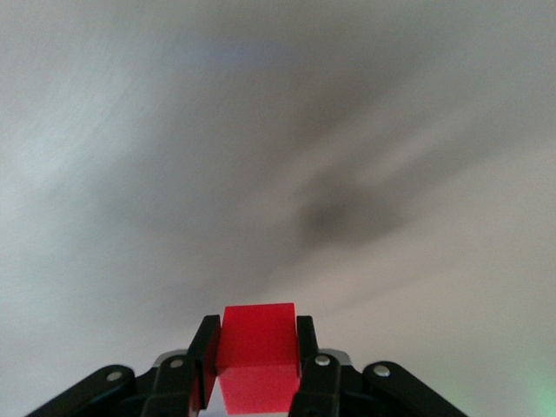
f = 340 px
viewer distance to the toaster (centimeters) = Not in this picture.
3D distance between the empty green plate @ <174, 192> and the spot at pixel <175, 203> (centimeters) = Not found.
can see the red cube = Yep.
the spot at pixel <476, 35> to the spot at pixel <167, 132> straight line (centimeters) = 14.3
